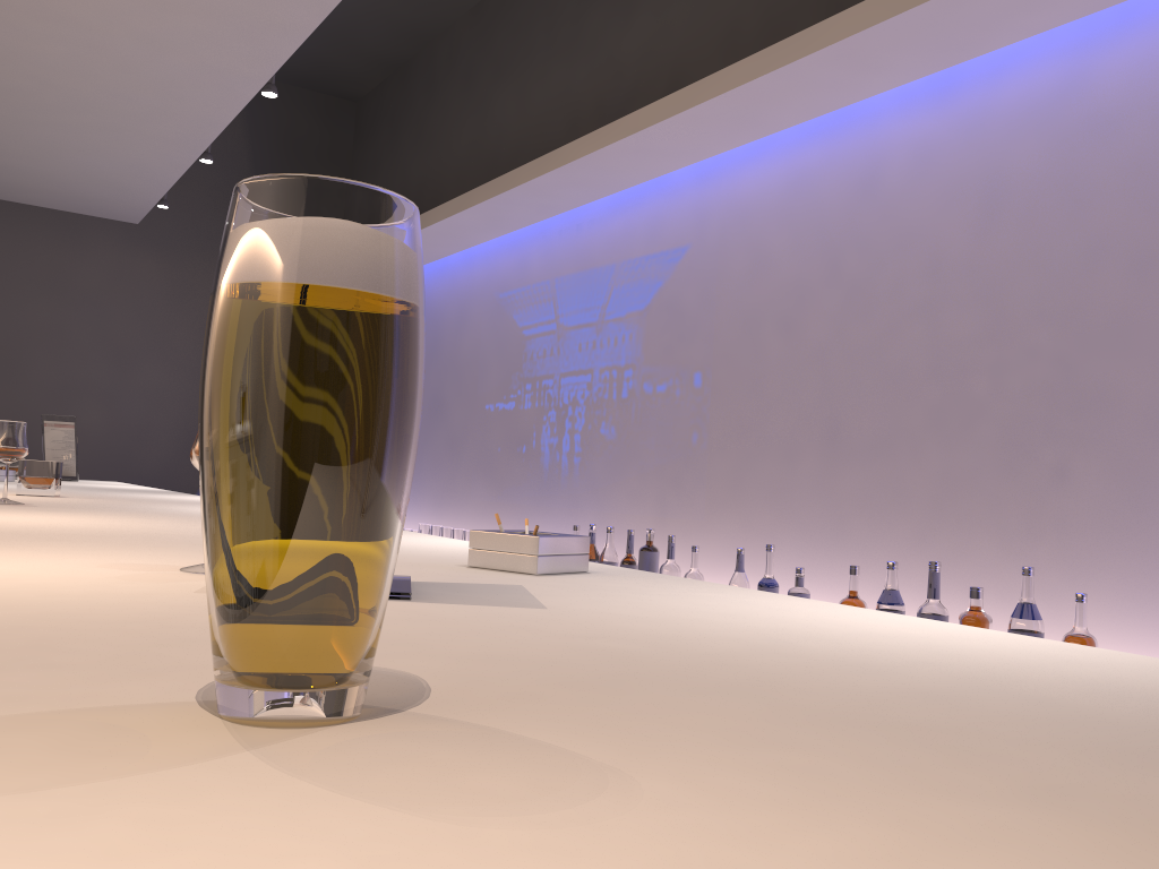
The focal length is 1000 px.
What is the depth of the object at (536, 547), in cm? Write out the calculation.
Endpoints: (468, 547), (589, 551)
Actual size ≈ 16.7 cm
Size in the image = √((589 − 468)² + (551 − 547)²) = 121 px
Depth = focal length × actual size ÷ size in the image = 1000 × 16.7 ÷ 121 = 138.0 cm
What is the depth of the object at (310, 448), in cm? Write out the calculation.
Endpoints: (327, 175), (285, 720)
Actual size ≈ 26.7 cm
Size in the image = √((327 − 285)² + (720 − 175)²) = 547 px
Depth = focal length × actual size ÷ size in the image = 1000 × 26.7 ÷ 547 = 48.8 cm
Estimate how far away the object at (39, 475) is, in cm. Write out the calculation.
Endpoints: (17, 478), (61, 478)
Actual size ≈ 13.2 cm
Size in the image = 61 − 17 = 44 px
Depth = focal length × actual size ÷ size in the image = 1000 × 13.2 ÷ 44 = 300.0 cm
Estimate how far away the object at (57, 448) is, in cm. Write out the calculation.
Endpoints: (60, 415), (63, 480)
Actual size ≈ 33.2 cm
Size in the image = √((63 − 60)² + (480 − 415)²) = 65 px
Depth = focal length × actual size ÷ size in the image = 1000 × 33.2 ÷ 65 = 510.8 cm
